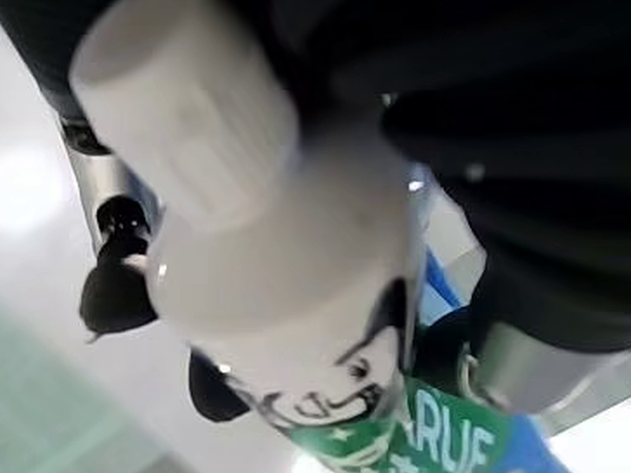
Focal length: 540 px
Given pixel (416, 356) and pixel (475, 446), return the one farther from the camera.
=> Pixel (475, 446)
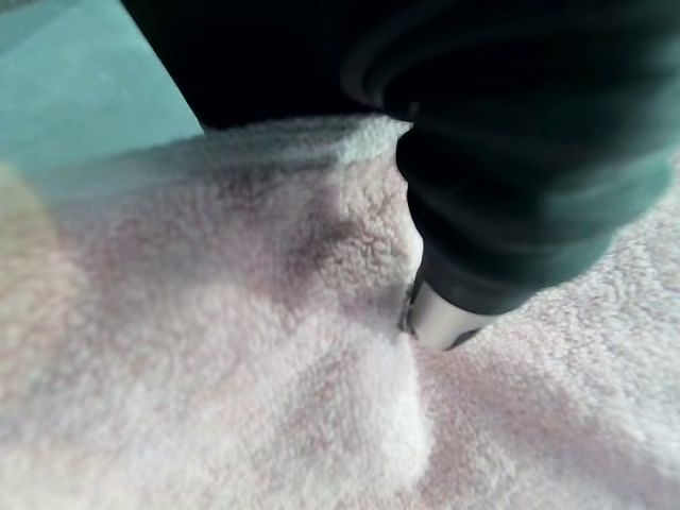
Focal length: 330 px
Given pixel (41, 334) and pixel (441, 326), return the one farther from the camera.
=> Pixel (41, 334)
